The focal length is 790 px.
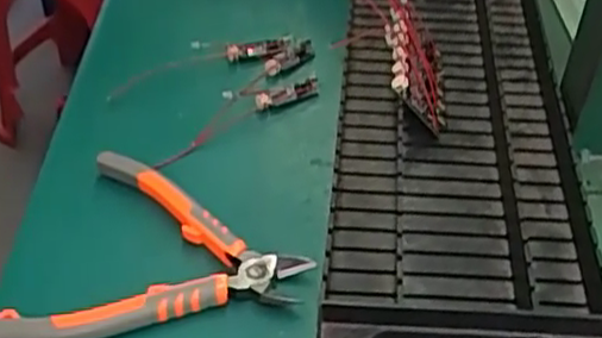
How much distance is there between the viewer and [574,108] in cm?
45.3

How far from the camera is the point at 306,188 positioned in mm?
446

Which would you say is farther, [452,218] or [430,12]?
[430,12]

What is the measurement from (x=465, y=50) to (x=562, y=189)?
14.1 cm

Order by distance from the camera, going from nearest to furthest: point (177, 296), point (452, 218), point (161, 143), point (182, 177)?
point (177, 296), point (452, 218), point (182, 177), point (161, 143)

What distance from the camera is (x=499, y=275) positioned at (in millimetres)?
397

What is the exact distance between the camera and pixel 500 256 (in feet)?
1.329

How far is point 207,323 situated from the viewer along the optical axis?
0.388 m

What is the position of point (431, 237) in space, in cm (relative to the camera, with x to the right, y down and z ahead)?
(6.9, 3.6, 41.5)

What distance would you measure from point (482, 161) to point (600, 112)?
0.237 ft

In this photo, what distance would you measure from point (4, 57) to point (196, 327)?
1609mm

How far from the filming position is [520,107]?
491 mm

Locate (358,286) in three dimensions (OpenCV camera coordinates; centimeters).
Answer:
(2.9, 5.9, 39.6)

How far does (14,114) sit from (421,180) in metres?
1.463

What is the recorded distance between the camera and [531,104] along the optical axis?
0.495 meters

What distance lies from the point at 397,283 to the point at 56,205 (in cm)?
21.3

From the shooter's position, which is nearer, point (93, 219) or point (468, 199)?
point (468, 199)

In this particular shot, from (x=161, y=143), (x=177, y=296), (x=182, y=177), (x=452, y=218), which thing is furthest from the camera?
(x=161, y=143)

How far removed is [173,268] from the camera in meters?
0.440

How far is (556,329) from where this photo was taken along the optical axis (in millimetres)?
348

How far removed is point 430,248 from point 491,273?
35mm

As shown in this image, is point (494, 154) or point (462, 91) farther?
point (462, 91)

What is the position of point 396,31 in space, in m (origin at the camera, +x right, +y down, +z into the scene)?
(0.058, -0.083, 0.479)
